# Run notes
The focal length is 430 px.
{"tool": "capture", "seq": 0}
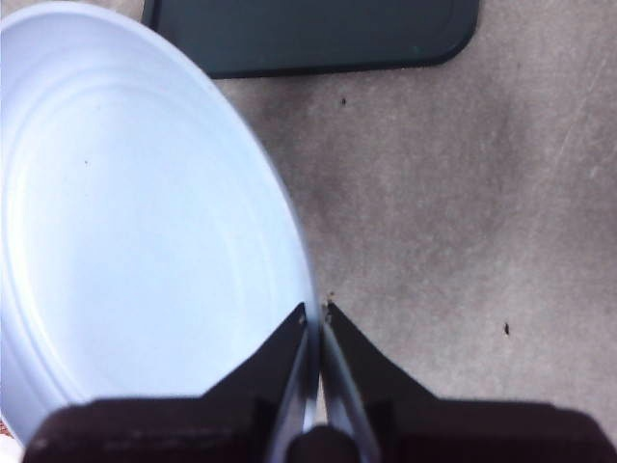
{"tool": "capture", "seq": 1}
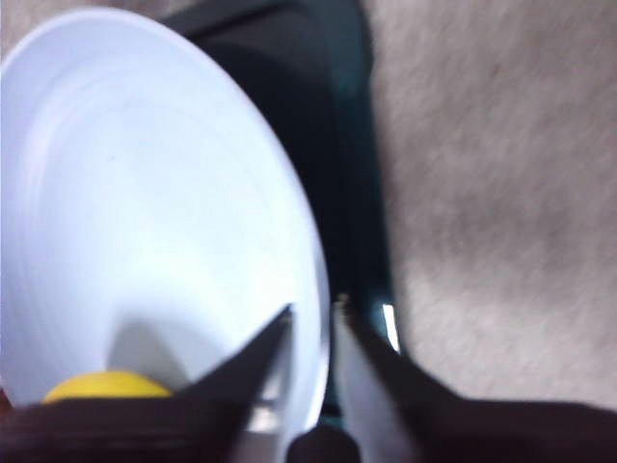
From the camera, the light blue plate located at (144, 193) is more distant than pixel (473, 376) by 0.04 m.
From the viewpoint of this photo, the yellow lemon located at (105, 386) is 0.20 m away.
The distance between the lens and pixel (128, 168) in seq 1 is 0.19 m.
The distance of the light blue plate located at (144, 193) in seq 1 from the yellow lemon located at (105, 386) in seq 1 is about 0.09 m.
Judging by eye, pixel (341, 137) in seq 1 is 0.15 m from the camera.
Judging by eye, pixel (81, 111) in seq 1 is 0.19 m from the camera.
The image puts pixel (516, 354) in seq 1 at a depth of 0.14 m.
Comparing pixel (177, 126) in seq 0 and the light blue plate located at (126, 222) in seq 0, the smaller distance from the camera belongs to pixel (177, 126) in seq 0.
